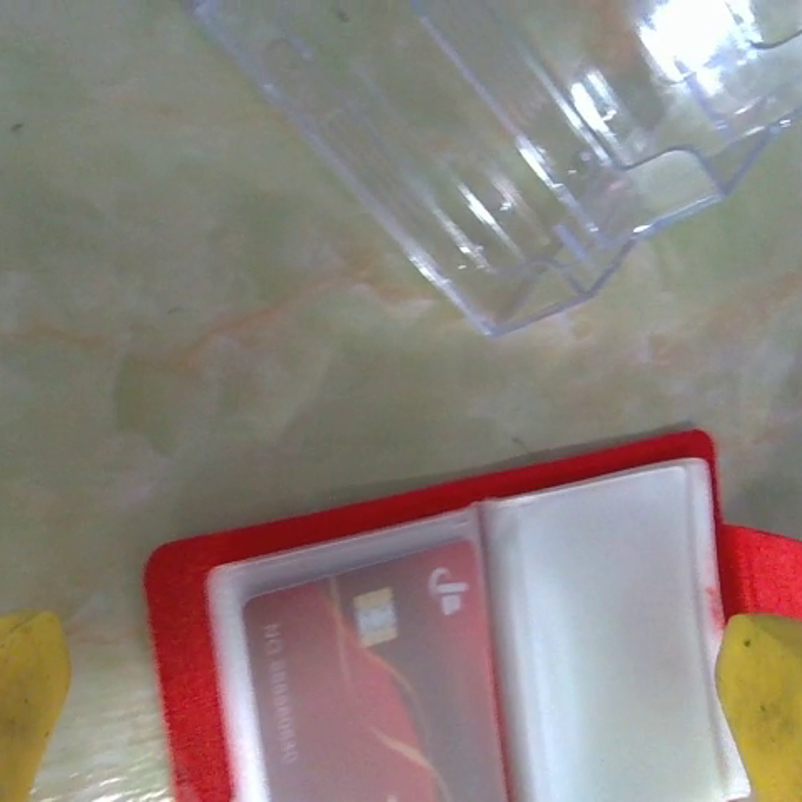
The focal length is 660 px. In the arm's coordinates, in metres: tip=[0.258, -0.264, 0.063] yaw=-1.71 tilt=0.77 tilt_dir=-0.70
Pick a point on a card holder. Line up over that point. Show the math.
Card holder: pixel (600, 620)
Spot straight below the gripper: (295, 569)
Offset right in the image ≈ 0.082 m
Offset up in the image ≈ -0.017 m
Image right, in the arm's axes = (cos(yaw), sin(yaw)) = (cos(-1.71), sin(-1.71)) = (-0.139, -0.990)
Image up, in the arm's axes = (-sin(yaw), cos(yaw)) = (0.990, -0.139)
Move = offset right × image right + offset up × image up = 0.082 × (-0.139, -0.990) + (-0.017) × (0.990, -0.139) = (-0.028, -0.079) m
Target = tip + move = (0.258, -0.264) + (-0.028, -0.079) = (0.230, -0.343) m
Distance to move = √((-0.028)² + (-0.079)²) = 0.084 m
Already lined up (within 0.02 m)? 0.084 ≥ 0.02, so no
